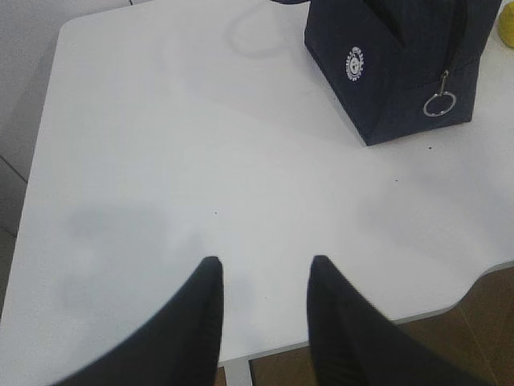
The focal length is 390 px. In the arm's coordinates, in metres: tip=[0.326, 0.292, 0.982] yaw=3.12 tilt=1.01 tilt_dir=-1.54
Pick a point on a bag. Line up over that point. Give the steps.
Bag: pixel (393, 72)
Where the gripper would land: below the picture
Gap right in the picture ~ 0.112 m
Gap up in the picture ~ 0.263 m
Picture right, in the arm's axes = (cos(yaw), sin(yaw)) = (cos(3.12), sin(3.12)) = (-1.000, 0.022)
Picture up, in the arm's axes = (-sin(yaw), cos(yaw)) = (-0.022, -1.000)
Move = gap right * picture right + gap up * picture up = 0.112 * (-1.000, 0.022) + 0.263 * (-0.022, -1.000) = (-0.118, -0.261) m
New position = tip + move = (0.326, 0.292) + (-0.118, -0.261) = (0.208, 0.031) m
Length of the move = sqrt((-0.118)**2 + (-0.261)**2) = 0.286 m
Already lined up (within 0.02 m)? 0.286 >= 0.02, so no
